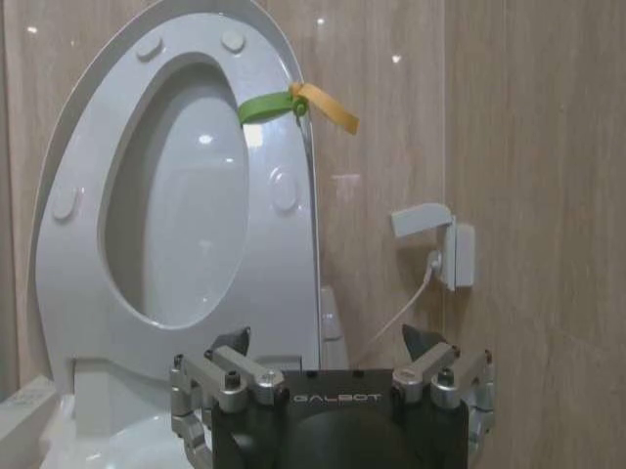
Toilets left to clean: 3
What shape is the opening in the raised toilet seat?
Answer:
The opening is an elongated oval.
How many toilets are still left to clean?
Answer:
There are 3 toilets left to clean.
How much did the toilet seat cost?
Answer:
Can't tell from the photo.
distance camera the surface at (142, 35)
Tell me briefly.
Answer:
The surface at (142, 35) sits 20.2 inches from the camera.
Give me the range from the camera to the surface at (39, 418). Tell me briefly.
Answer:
The camera depth at the surface at (39, 418) is 18.2 inches.
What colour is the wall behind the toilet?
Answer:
Beige or light brown.
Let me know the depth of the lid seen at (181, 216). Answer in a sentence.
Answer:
The distance between the camera and the lid seen at (181, 216) comes out to 19.6 inches.
